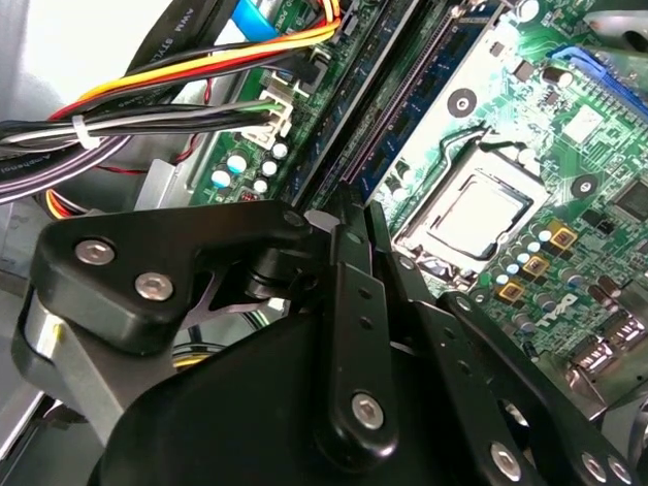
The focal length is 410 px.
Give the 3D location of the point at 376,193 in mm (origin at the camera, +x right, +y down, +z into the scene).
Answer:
(22, -21, 175)

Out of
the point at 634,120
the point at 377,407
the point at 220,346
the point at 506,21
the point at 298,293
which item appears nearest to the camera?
the point at 377,407

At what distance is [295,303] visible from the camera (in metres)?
0.111

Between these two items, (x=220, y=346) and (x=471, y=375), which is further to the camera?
(x=220, y=346)

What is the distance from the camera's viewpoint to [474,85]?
0.530 ft

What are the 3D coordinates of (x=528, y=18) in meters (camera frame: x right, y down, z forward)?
(0.076, -0.083, 0.149)

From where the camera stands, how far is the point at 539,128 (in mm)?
172

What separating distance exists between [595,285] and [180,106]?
0.222m

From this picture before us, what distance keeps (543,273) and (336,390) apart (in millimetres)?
185

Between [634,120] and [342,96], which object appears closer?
[342,96]

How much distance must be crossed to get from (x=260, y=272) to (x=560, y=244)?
15.7 centimetres

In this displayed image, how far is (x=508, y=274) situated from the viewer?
0.208 metres

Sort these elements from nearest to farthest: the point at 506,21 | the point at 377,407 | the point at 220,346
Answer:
the point at 377,407, the point at 506,21, the point at 220,346

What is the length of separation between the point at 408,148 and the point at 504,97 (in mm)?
43

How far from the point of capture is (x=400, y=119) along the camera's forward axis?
0.165m

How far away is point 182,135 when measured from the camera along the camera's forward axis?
0.180m

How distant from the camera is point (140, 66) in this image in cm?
10.8

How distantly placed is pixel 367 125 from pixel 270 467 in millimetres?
136

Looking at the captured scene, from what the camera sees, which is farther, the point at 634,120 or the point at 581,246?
the point at 581,246

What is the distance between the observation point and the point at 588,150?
0.178 metres

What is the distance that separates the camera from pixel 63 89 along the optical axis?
0.173 m

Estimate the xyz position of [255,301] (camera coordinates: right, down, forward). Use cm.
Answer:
(-2.0, 1.7, 11.8)

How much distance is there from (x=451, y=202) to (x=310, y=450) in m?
0.144
